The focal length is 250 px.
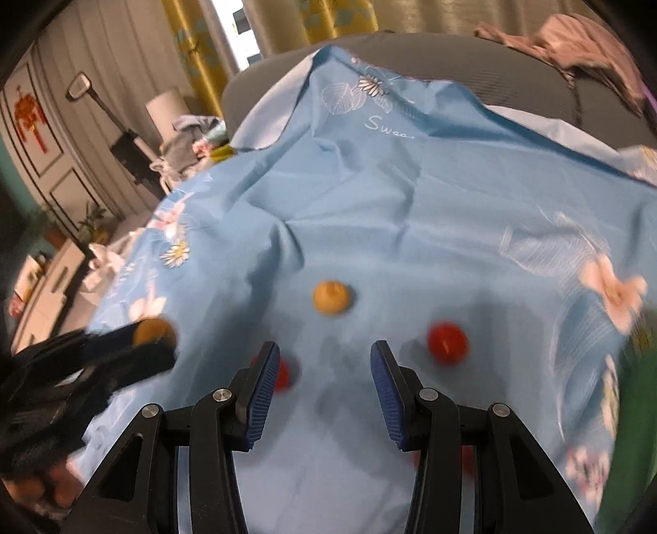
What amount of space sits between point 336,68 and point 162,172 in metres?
0.51

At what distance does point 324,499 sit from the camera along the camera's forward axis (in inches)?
4.44

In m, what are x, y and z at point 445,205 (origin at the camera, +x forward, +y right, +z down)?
(0.221, 0.116, -0.075)

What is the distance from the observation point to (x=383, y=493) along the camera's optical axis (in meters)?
0.11

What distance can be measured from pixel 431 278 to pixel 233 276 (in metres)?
0.16

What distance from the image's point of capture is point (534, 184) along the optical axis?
22.4 cm

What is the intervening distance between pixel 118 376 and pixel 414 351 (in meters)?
0.17

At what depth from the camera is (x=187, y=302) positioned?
23.5cm

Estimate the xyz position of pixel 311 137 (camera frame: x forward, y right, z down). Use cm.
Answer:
(37.7, -2.6, -24.3)

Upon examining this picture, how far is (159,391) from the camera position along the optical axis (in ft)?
0.59

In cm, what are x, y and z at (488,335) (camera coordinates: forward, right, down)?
(14.9, 11.4, 3.8)

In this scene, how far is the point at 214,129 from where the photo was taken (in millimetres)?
532

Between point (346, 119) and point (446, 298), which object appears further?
point (346, 119)

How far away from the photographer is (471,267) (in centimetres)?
17.4

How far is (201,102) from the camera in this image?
2.689 ft

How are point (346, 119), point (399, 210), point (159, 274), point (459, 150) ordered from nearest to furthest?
1. point (399, 210)
2. point (159, 274)
3. point (459, 150)
4. point (346, 119)

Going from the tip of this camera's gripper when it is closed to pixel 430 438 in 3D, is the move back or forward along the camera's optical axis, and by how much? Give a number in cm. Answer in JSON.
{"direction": "back", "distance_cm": 7.3}

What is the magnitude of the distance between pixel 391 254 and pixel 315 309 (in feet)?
0.25

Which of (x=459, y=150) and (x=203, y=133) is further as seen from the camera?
(x=203, y=133)

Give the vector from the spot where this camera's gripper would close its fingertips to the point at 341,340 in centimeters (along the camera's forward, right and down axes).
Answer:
(5.1, 0.9, 0.6)

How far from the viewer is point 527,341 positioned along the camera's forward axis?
5.33 inches

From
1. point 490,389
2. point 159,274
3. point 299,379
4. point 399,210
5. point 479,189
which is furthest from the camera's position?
point 159,274

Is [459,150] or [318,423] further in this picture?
[459,150]

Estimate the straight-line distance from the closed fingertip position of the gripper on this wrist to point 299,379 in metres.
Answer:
0.06

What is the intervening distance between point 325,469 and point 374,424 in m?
0.04

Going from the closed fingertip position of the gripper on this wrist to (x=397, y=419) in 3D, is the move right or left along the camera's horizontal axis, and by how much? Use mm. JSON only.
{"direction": "right", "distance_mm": 22}

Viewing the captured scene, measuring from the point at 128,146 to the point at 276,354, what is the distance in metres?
1.32
